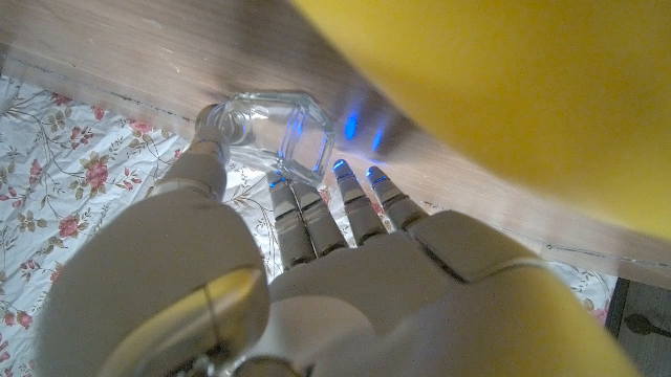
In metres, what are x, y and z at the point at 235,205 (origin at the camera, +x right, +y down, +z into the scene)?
(-0.228, 0.026, 0.565)

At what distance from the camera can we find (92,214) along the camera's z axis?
1.804 feet

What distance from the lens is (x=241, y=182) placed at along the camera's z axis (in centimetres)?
57.0

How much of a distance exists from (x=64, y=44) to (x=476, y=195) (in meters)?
0.339

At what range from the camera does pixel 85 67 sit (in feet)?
0.722

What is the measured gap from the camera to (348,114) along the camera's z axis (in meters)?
0.126

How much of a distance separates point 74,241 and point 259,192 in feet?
1.433

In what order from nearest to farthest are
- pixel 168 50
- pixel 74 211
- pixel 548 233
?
pixel 168 50
pixel 548 233
pixel 74 211

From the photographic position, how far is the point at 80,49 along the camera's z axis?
0.175 meters

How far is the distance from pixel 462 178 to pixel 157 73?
229mm

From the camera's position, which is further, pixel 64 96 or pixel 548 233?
pixel 64 96

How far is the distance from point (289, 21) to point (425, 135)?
3.18 inches

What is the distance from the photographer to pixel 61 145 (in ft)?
1.817

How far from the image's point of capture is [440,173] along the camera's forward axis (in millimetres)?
172

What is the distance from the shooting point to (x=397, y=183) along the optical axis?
0.257 m

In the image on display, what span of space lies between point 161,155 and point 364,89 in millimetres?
625

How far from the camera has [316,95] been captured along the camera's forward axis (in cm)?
11.8

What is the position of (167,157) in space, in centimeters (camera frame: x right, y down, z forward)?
(-39.0, -8.0, 56.2)

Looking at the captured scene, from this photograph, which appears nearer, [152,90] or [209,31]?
[209,31]

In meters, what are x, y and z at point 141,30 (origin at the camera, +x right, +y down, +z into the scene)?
(-0.091, -0.072, 0.113)

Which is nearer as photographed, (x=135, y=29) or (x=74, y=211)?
(x=135, y=29)

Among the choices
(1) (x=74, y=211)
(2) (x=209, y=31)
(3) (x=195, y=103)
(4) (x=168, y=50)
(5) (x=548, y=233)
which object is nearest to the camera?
(2) (x=209, y=31)

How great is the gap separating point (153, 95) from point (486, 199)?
0.333m
